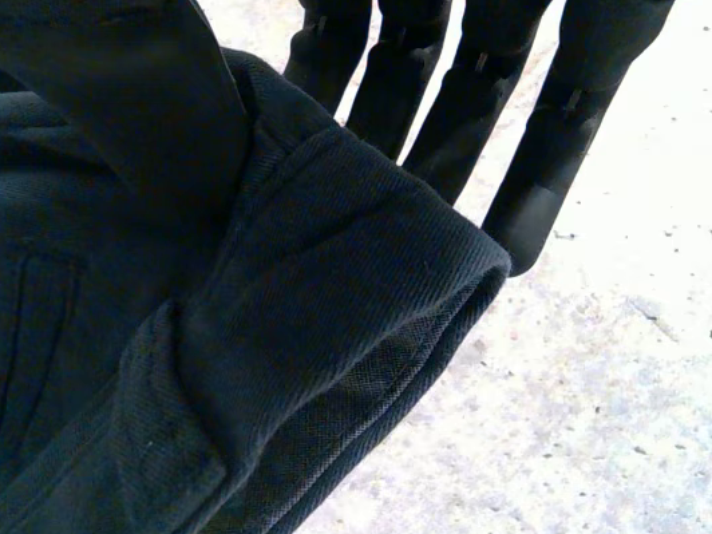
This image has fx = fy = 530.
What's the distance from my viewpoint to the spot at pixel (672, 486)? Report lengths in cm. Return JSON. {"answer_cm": 56.8}
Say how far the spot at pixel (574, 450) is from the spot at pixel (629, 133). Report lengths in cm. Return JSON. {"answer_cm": 38.7}
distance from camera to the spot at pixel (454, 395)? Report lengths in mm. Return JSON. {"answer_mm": 626}
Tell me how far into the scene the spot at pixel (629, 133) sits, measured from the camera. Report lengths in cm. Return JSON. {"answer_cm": 65.4}
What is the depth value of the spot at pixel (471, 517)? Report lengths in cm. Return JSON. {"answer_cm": 59.6}
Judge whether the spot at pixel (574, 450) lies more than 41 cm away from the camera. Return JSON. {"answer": true}
